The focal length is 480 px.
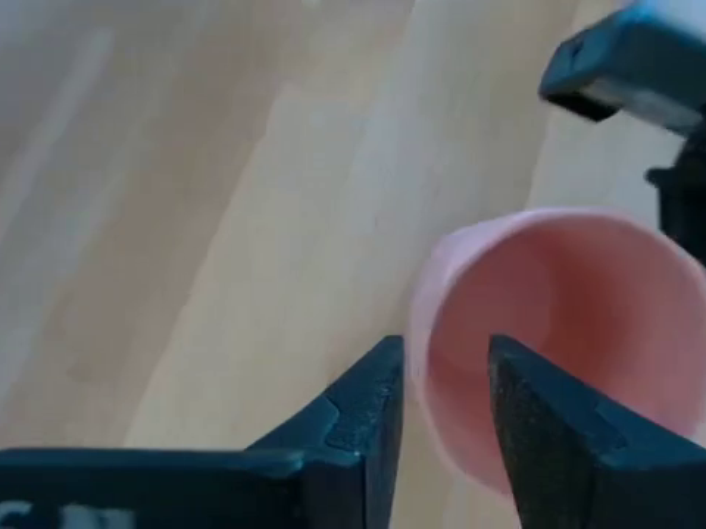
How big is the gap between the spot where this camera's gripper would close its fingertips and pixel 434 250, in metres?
0.136

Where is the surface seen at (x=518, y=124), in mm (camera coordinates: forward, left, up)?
(261, -93, 79)

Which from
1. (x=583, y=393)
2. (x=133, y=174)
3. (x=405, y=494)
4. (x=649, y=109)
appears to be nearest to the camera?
(x=583, y=393)

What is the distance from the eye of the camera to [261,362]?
0.221 m

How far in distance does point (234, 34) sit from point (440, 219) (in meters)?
0.145

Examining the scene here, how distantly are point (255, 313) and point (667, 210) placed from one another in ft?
0.592

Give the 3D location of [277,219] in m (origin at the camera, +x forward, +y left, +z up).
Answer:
(0.237, 0.036, 0.022)

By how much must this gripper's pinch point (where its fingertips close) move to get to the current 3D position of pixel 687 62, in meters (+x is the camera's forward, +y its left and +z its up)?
(0.015, -0.072, 0.076)

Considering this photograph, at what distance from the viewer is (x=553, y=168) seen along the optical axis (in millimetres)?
256

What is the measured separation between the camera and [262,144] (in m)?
0.245

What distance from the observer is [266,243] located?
0.234 m

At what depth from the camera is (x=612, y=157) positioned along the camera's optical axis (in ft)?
0.857

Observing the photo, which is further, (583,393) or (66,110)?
(66,110)

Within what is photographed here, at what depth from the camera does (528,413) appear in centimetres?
7.7

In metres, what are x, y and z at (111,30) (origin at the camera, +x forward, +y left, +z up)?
(0.251, 0.120, 0.118)

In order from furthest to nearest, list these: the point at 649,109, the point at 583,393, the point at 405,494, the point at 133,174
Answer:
the point at 133,174 > the point at 405,494 > the point at 649,109 > the point at 583,393

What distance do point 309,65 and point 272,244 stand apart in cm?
10.0

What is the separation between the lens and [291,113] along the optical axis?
0.250 m

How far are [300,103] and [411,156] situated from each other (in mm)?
63

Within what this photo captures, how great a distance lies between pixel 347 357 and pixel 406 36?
0.180 metres

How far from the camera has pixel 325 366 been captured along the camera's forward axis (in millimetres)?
223

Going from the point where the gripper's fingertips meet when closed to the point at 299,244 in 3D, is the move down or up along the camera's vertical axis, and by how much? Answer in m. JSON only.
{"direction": "up", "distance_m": 0.030}

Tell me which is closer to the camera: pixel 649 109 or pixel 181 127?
pixel 649 109

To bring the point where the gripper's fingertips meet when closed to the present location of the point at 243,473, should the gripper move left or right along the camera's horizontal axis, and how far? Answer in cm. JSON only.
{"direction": "left", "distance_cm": 2.9}

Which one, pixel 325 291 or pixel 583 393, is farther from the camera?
pixel 325 291

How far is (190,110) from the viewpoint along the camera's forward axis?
0.245 m

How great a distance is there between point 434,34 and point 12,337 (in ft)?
0.839
